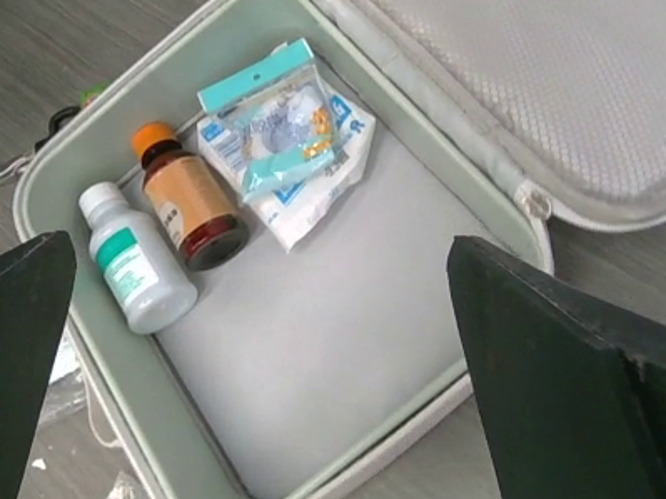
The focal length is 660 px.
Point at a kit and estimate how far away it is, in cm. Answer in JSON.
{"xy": [571, 50], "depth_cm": 32.9}
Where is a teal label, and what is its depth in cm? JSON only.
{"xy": [127, 271], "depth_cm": 39.4}
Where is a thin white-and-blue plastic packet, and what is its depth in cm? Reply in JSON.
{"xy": [271, 104], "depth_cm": 40.5}
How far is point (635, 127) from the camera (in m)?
0.300
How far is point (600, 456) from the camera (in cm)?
8.3
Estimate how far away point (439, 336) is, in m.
0.367
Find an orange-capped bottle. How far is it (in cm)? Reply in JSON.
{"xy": [201, 221], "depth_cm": 39.1}
